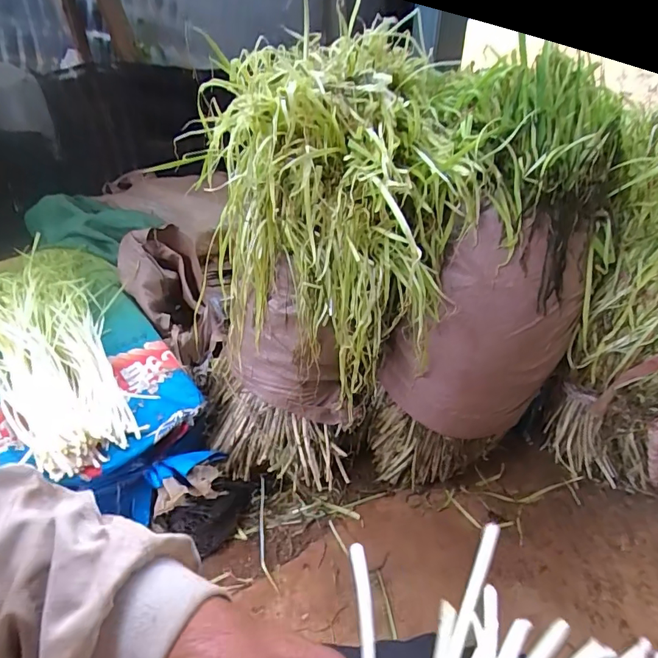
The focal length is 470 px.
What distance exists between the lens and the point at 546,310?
0.724m

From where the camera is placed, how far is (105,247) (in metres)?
1.144

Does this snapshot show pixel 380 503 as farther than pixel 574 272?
Yes

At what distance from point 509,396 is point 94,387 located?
69.6 cm

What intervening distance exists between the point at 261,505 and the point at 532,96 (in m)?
0.762

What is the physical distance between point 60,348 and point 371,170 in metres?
0.615

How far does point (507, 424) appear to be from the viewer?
2.766 feet

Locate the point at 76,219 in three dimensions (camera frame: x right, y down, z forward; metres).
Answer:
(-0.645, -0.281, 1.194)

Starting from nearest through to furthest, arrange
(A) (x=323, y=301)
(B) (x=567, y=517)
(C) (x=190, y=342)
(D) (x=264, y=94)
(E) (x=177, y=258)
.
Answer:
1. (D) (x=264, y=94)
2. (A) (x=323, y=301)
3. (B) (x=567, y=517)
4. (C) (x=190, y=342)
5. (E) (x=177, y=258)

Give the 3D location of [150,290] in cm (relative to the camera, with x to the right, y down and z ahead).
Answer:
(-37.6, -8.0, 98.6)

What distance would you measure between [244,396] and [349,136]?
471mm

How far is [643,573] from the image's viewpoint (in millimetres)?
754

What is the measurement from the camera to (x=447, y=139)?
655 mm

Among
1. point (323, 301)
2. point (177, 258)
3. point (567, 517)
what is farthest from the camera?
point (177, 258)

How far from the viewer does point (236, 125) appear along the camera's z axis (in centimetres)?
60.1

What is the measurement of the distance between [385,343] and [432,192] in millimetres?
259

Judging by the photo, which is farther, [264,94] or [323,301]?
[323,301]

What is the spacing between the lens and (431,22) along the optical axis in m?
0.969

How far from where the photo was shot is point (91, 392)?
2.505 ft

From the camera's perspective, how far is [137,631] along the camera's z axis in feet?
0.736

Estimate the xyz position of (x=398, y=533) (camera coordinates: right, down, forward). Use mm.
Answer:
(119, 348, 796)

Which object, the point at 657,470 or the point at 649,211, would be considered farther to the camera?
the point at 657,470

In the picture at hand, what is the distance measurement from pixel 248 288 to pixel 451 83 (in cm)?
44.9
